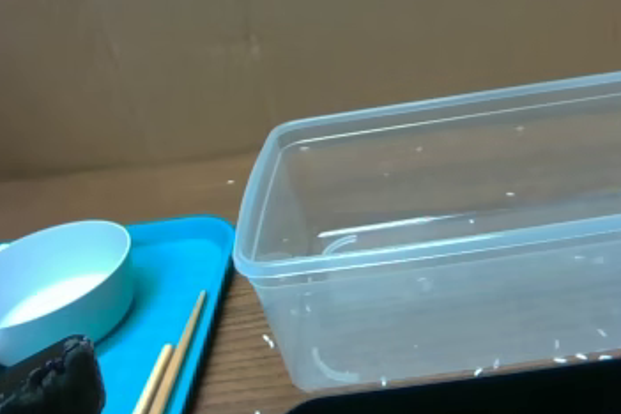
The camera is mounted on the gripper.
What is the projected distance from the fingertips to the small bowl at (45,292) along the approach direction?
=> Looks like 28.9 cm.
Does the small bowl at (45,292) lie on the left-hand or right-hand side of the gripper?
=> I'd say left.
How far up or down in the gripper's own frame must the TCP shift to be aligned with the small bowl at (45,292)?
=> Move 21.0 cm down.
